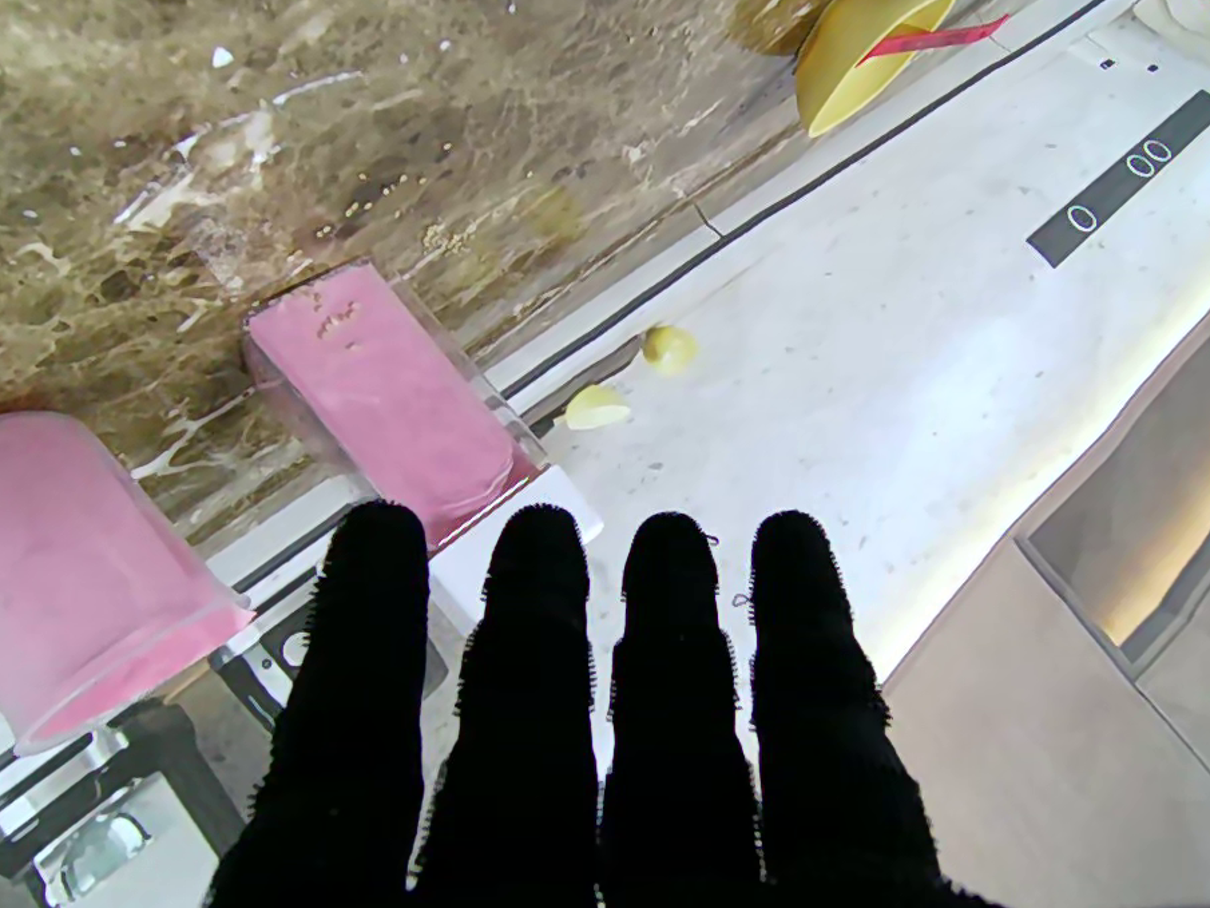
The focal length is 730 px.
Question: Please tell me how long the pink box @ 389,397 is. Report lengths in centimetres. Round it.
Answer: I'd put the pink box @ 389,397 at 10 cm.

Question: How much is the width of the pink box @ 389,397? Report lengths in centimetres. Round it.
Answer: I'd put it at 6 cm.

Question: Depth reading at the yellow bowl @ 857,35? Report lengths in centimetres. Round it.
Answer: 37 cm from the camera.

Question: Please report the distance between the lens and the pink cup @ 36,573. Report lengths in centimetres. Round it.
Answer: Approximately 19 cm.

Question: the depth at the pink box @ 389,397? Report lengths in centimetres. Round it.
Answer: It's about 26 cm away.

